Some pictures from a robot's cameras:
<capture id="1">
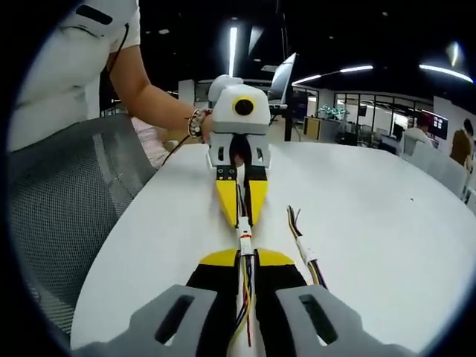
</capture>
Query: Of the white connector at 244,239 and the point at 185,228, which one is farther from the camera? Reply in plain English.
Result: The point at 185,228 sits farther back.
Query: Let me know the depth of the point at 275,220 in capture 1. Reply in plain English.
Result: Maybe 196 millimeters.
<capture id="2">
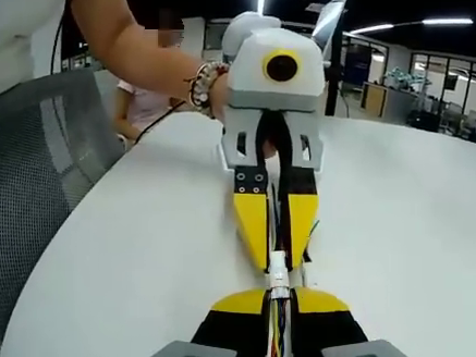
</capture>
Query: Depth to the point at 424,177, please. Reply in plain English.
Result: The depth is 283 millimeters.
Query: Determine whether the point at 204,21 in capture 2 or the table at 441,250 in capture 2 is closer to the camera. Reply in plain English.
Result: It looks like the table at 441,250 in capture 2 is nearer.
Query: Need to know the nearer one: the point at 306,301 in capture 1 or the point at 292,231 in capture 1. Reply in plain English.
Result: Looks like the point at 306,301 in capture 1.
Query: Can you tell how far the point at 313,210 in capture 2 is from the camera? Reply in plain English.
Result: That's 141 millimeters.
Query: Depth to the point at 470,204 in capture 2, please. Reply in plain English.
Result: Looks like 208 millimeters.
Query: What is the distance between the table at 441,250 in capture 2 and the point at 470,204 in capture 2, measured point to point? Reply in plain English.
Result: They're about 161 millimeters apart.
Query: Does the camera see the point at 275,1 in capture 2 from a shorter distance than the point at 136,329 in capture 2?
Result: no
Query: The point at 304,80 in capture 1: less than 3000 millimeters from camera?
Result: no
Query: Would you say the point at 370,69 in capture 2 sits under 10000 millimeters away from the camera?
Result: yes
